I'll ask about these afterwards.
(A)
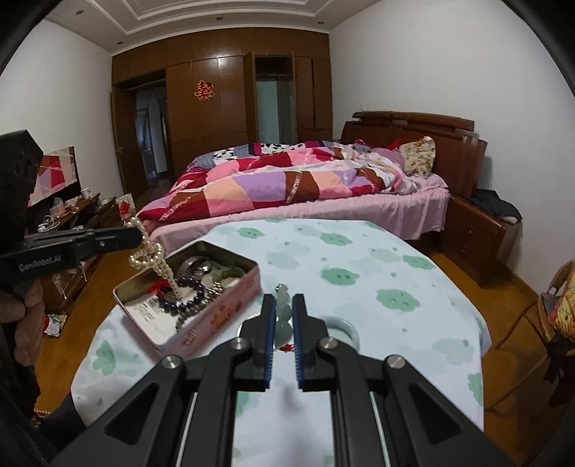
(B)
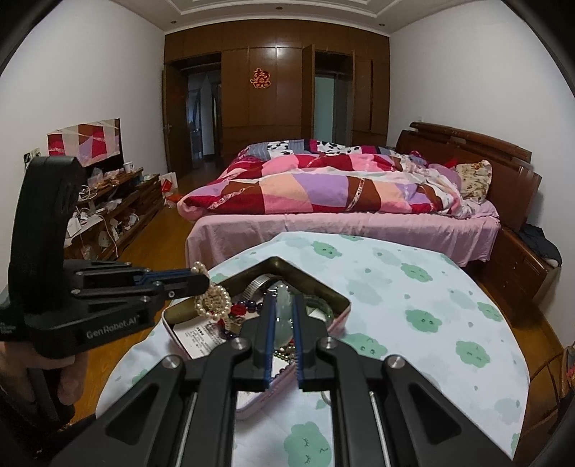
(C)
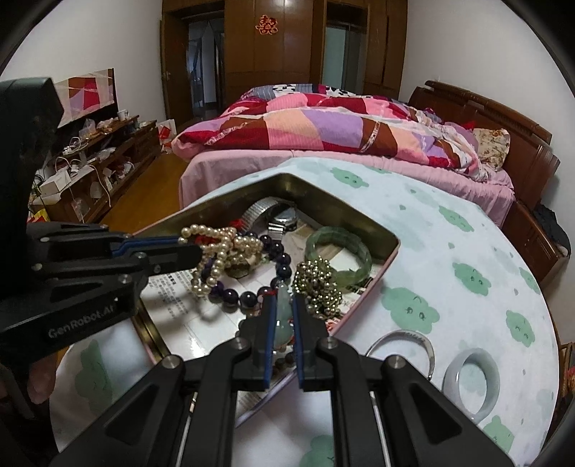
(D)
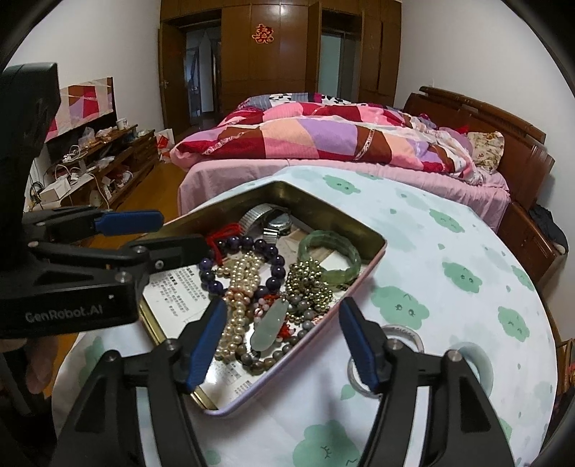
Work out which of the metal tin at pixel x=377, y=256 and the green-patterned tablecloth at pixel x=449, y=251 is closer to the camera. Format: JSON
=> {"result": "metal tin"}
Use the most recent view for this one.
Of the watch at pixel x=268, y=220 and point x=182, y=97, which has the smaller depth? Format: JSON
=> {"result": "watch at pixel x=268, y=220"}
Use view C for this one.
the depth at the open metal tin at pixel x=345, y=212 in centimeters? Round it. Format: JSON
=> {"result_cm": 21}
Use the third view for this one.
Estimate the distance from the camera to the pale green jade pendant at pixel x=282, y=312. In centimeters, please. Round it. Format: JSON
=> {"result_cm": 12}
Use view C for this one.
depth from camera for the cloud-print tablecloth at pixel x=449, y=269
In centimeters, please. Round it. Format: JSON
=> {"result_cm": 20}
